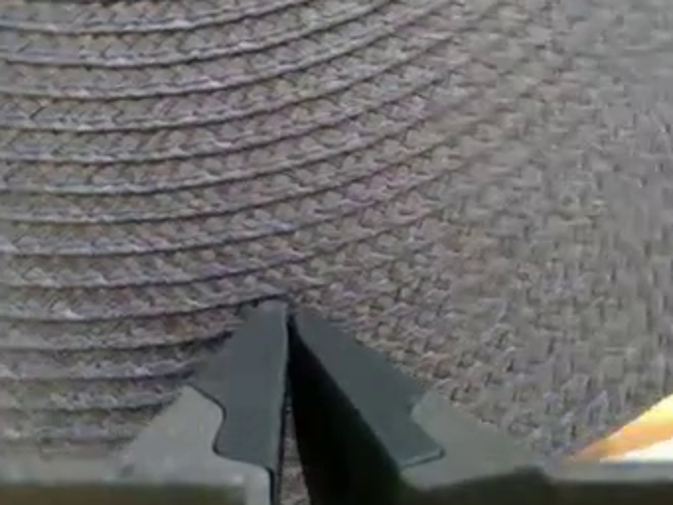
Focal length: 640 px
Which object has the greater depth, the spot at pixel 670,83 or the weave near 249,178? -> spot at pixel 670,83
Which lies at a shorter distance from the camera: the spot at pixel 589,267 or the spot at pixel 89,168? -> spot at pixel 89,168
Which has the larger depth value, the spot at pixel 241,387 or the spot at pixel 600,296? -> spot at pixel 600,296
